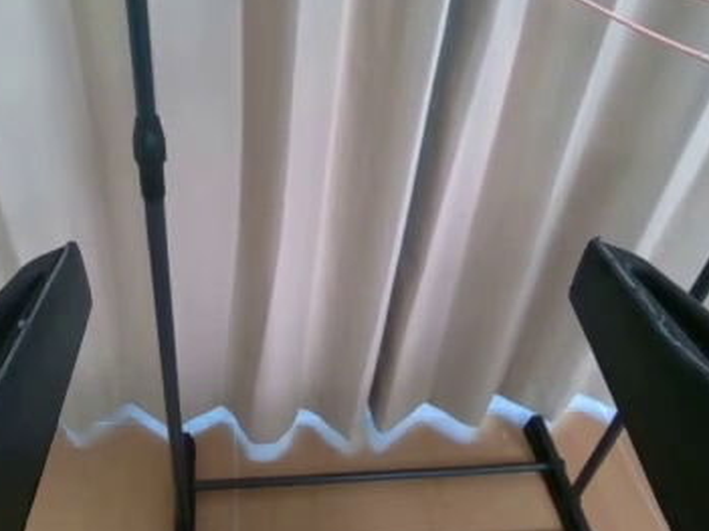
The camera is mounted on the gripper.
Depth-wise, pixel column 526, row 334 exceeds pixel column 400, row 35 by 52 centimeters.
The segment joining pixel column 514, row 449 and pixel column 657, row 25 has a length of 89 centimeters.
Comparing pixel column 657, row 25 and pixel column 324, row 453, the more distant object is pixel column 324, row 453.
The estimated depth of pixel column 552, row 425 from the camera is 152 centimeters.
